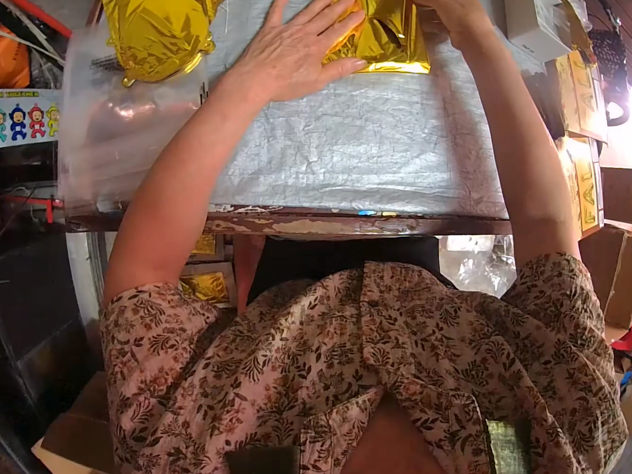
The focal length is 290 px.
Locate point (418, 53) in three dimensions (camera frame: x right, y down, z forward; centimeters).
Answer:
(12.9, -22.5, 29.6)

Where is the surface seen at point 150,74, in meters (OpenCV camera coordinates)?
(-0.198, -0.191, 0.270)

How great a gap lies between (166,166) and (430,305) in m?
0.290

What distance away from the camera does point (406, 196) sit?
0.336 m

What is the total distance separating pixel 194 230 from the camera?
0.896 ft

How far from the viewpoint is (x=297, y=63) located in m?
0.266

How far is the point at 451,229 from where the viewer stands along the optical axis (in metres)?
0.359

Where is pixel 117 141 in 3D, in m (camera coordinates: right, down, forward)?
(-0.241, -0.113, 0.283)

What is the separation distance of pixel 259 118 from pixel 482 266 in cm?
121.3

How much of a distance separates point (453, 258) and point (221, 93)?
1.138m

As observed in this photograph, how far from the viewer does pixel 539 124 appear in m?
0.225

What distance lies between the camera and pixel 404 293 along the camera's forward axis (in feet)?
1.065

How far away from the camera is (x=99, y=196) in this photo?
0.281m

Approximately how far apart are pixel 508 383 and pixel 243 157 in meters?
0.339

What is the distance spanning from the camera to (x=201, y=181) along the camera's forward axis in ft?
0.831

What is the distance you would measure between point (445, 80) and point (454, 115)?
0.049 m

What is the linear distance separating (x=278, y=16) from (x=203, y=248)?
0.657 meters

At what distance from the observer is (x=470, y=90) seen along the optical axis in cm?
32.7
